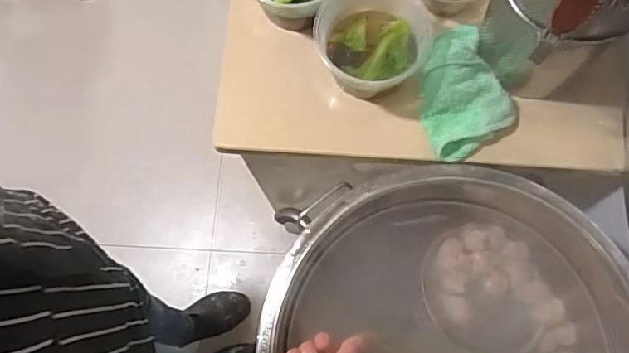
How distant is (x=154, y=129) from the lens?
1545mm

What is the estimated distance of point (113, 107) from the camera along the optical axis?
1.55 metres

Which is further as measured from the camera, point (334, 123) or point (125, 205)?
point (125, 205)

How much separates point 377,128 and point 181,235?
89.9 centimetres

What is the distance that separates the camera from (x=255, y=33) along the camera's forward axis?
27.60 inches

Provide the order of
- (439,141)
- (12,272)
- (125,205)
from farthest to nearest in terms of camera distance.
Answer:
(125,205), (439,141), (12,272)

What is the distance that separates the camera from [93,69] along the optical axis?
157.0 cm

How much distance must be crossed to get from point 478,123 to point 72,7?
1.35m

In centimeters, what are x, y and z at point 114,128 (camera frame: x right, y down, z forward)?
(-57.6, -13.8, 153.8)

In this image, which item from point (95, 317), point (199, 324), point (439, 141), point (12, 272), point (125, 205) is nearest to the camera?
point (12, 272)

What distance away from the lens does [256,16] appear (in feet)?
2.29

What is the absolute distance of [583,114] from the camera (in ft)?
2.17

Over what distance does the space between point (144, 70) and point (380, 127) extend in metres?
1.10

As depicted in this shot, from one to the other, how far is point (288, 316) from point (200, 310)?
76.9 centimetres

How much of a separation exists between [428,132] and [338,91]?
13.0cm

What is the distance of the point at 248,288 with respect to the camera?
4.459ft

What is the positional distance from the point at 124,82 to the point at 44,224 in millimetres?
1110

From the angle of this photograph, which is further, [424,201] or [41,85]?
[41,85]

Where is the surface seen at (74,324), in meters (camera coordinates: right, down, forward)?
(-0.219, 0.135, 0.488)

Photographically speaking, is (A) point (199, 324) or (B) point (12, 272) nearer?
(B) point (12, 272)

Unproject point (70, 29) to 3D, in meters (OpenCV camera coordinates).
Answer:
(-0.712, -0.432, 1.567)

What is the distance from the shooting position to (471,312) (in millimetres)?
688

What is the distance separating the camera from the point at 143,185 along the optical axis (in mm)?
1498
